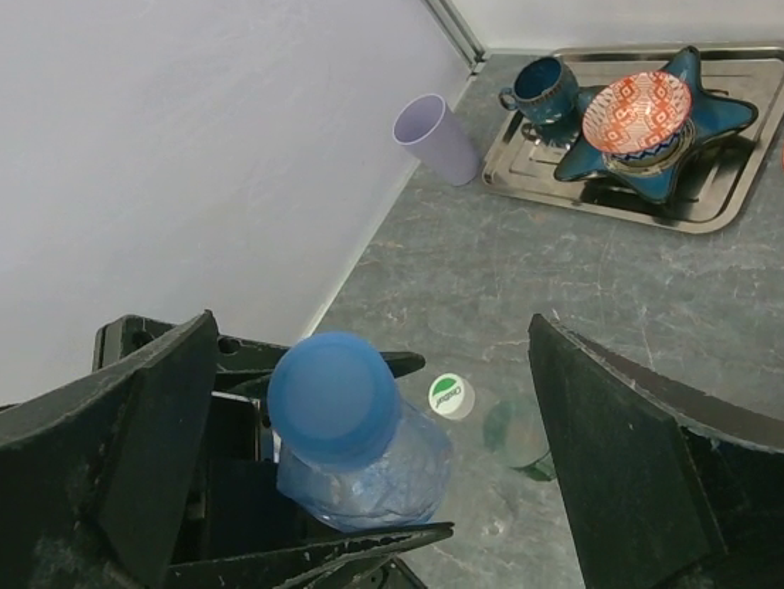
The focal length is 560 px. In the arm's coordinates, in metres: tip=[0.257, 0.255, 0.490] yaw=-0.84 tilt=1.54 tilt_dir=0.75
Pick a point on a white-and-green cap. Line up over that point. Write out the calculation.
White-and-green cap: pixel (451, 395)
Going straight down, the gripper lands at: (718, 563)
Gap right in the image: about -0.108 m
Gap up in the image: about 0.095 m
Image right, in the arm's axes = (cos(yaw), sin(yaw)) = (cos(-0.84), sin(-0.84)) = (0.667, -0.745)
Image up, in the arm's axes = (-sin(yaw), cos(yaw)) = (0.745, 0.667)
Move = gap right * image right + gap up * image up = -0.108 * (0.667, -0.745) + 0.095 * (0.745, 0.667) = (-0.001, 0.144) m
New position = tip + move = (0.257, 0.255) + (-0.001, 0.144) = (0.256, 0.399) m
Length of the move = sqrt((-0.001)^2 + 0.144^2) = 0.144 m
Lined up to begin with (within 0.02 m)? 0.144 >= 0.02, so no
